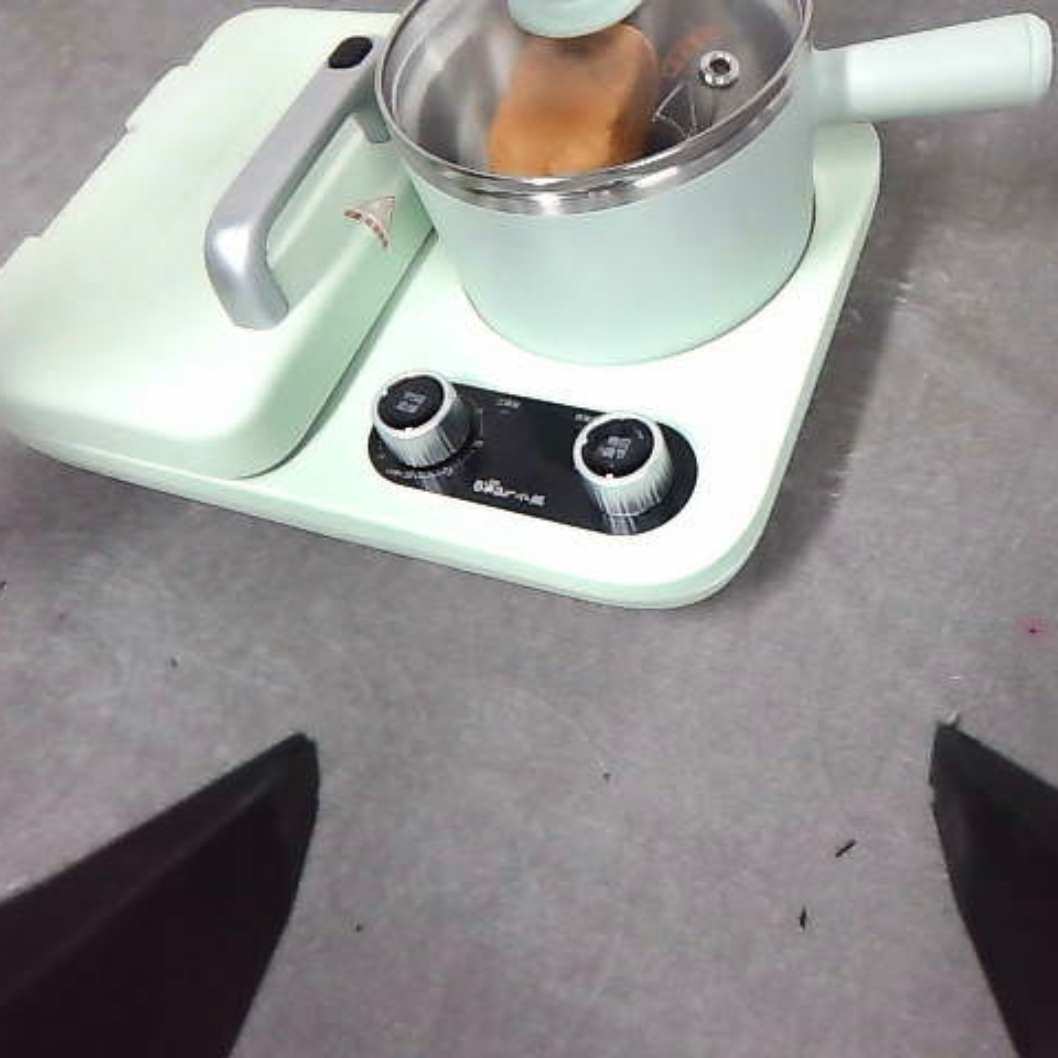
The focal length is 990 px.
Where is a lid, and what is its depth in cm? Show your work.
Location: (726, 54)
Opposite edges: (382, 106), (779, 106)
Span in pixels = 779 − 382 = 397 px
Real span ≈ 14.2 cm
Distance = focal length × real span / span in pixels = 990 × 14.2 / 397 = 35.4 cm
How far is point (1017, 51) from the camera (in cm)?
34.9
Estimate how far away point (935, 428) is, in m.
0.415
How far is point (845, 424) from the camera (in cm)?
42.5
